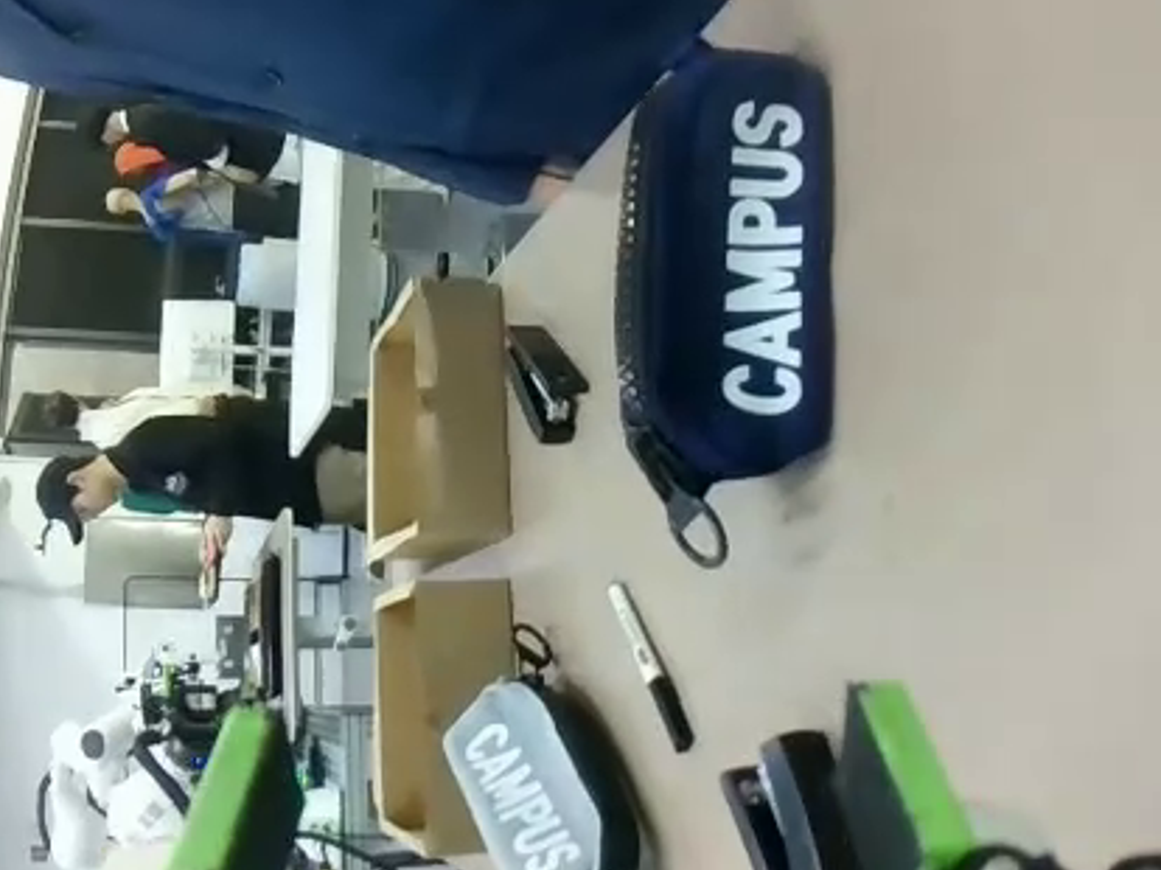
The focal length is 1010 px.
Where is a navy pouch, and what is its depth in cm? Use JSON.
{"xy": [724, 234], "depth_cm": 45.6}
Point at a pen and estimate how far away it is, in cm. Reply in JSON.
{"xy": [643, 649], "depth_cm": 62.2}
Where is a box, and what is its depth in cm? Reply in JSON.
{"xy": [438, 444], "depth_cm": 87.2}
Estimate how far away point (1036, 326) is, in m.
0.337
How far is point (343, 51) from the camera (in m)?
0.668
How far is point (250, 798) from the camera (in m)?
0.121
